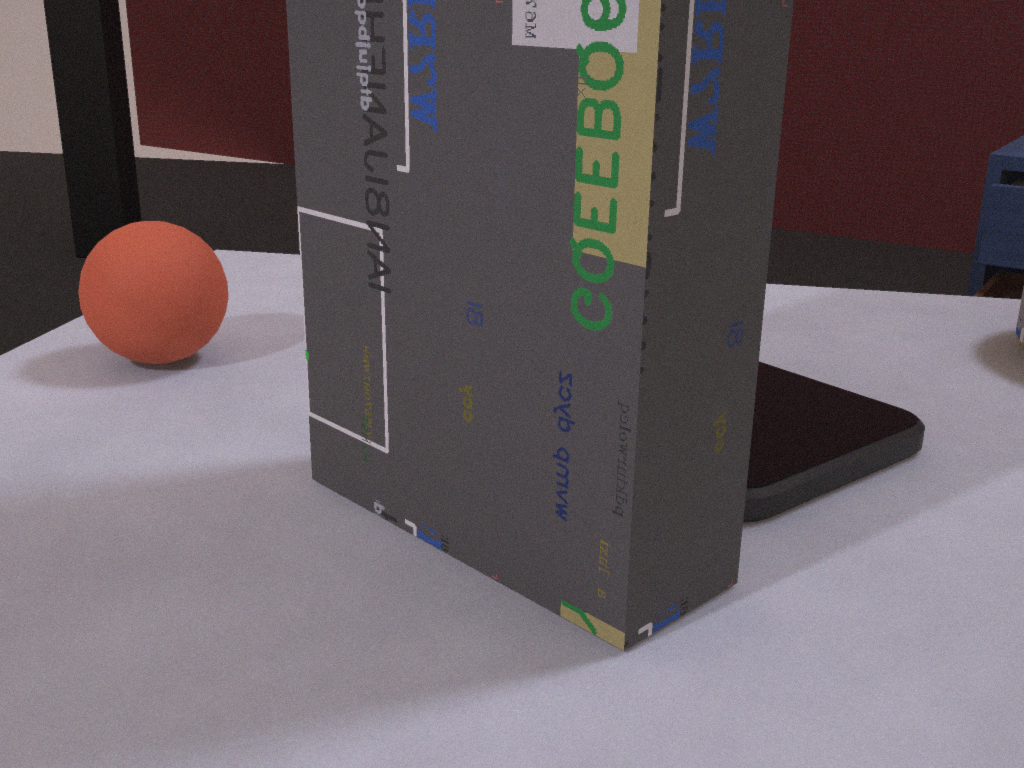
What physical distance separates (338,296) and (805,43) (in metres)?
3.467

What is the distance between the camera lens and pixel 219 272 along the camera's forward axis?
0.323m

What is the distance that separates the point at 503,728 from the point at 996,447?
170 millimetres

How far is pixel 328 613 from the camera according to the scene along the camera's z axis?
0.658ft

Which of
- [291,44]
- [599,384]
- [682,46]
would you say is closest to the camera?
[682,46]

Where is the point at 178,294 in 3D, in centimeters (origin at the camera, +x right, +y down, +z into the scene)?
(-9.5, -2.6, 30.9)

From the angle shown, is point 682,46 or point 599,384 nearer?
point 682,46

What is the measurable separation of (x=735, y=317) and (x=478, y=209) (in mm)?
48

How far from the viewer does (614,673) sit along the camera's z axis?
184 millimetres

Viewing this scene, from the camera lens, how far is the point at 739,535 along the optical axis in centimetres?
20.7

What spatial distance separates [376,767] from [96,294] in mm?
195

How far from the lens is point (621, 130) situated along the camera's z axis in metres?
0.163

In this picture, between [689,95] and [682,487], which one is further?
[682,487]

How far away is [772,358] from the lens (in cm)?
34.3

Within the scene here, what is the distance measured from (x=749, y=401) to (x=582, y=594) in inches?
1.82

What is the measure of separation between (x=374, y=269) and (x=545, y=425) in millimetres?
52

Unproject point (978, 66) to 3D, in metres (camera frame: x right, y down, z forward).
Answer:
(1.353, -0.921, 3.141)

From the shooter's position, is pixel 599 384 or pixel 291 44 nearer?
pixel 599 384

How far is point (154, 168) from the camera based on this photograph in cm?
459.9

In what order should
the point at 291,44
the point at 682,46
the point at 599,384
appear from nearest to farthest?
the point at 682,46
the point at 599,384
the point at 291,44

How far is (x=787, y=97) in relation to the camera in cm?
347.0

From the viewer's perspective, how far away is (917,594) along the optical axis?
210 millimetres

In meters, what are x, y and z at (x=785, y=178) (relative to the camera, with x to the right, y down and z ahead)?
(0.896, -0.673, 3.548)
